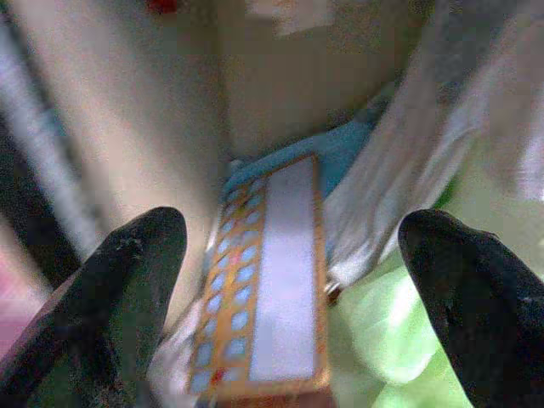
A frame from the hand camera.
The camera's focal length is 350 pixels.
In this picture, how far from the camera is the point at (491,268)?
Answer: 0.065 metres
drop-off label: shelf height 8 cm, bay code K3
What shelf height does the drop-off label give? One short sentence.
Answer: The label gives a shelf height of 8 cm.
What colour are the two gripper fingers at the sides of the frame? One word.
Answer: Black
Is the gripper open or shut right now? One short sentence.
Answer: The gripper is open, with a wide gap between its fingers.
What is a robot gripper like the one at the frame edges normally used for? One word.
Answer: Grasping
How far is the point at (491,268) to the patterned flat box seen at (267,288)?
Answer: 0.423 metres
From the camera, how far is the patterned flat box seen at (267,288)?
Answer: 0.472 metres
